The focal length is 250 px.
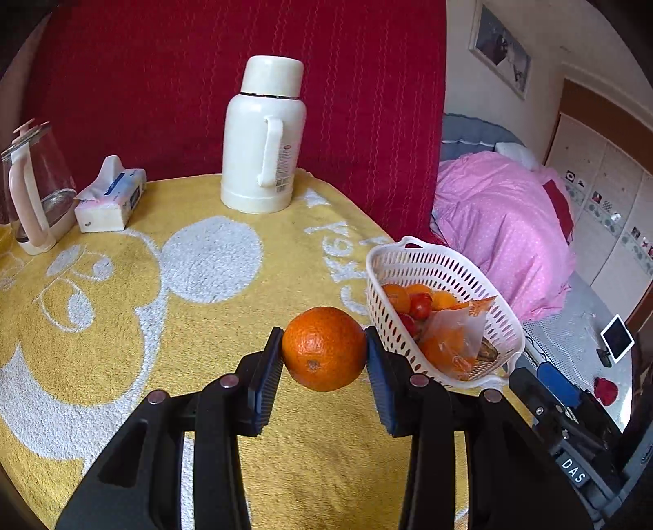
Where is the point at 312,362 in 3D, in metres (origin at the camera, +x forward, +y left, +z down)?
(0.096, 0.005, 0.038)

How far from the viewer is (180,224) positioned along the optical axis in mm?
319

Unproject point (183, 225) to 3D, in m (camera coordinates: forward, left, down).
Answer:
(0.318, 0.203, -0.063)

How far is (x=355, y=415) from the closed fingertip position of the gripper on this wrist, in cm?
10.6

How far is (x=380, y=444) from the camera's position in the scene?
0.545 feet

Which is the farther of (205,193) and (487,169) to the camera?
(487,169)

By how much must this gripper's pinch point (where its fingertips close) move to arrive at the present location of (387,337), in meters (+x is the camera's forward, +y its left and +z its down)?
(0.072, -0.054, 0.023)

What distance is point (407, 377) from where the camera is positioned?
3.15 inches

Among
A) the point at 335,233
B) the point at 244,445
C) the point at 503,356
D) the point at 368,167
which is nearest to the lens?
the point at 244,445

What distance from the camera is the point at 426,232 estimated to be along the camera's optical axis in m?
1.15

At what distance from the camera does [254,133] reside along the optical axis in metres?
0.30

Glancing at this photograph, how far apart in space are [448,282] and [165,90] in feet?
2.78

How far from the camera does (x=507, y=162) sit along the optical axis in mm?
1088

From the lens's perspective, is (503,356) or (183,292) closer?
(503,356)

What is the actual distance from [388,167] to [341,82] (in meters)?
0.38

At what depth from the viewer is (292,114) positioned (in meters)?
0.30

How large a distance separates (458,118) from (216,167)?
1.39 meters

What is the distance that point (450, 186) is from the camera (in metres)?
1.18

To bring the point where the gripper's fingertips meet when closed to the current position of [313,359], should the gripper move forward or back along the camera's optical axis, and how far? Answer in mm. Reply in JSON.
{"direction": "back", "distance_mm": 34}

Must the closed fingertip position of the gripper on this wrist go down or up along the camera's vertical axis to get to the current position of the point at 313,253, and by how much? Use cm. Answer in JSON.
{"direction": "up", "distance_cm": 5.5}

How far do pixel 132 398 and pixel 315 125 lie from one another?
2.796 feet

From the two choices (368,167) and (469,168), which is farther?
(469,168)

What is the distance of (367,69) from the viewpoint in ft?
2.30

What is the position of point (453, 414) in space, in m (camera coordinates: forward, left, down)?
(0.063, -0.042, 0.047)

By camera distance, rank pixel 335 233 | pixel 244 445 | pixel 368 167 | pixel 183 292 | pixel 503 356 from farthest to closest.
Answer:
pixel 368 167
pixel 335 233
pixel 183 292
pixel 503 356
pixel 244 445

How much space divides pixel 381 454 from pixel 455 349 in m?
0.11

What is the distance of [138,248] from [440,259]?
15.29 inches
